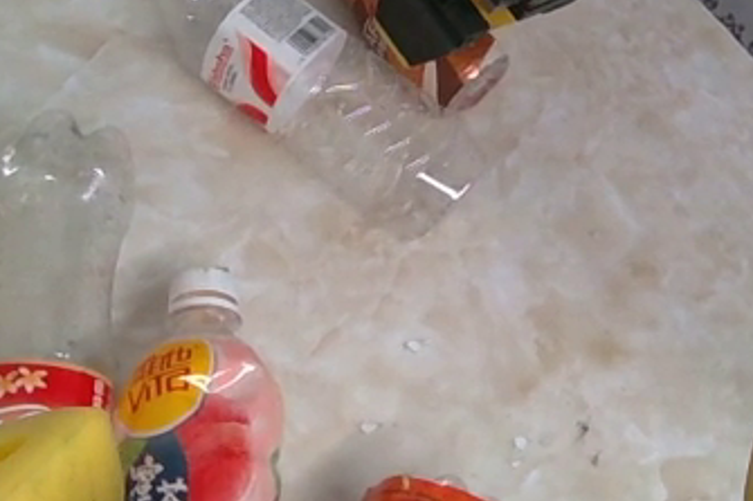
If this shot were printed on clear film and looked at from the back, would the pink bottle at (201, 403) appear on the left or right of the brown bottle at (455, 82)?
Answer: Right
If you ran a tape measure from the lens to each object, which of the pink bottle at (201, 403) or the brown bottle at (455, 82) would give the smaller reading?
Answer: The pink bottle
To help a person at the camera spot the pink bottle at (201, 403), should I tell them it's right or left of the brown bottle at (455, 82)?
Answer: Left
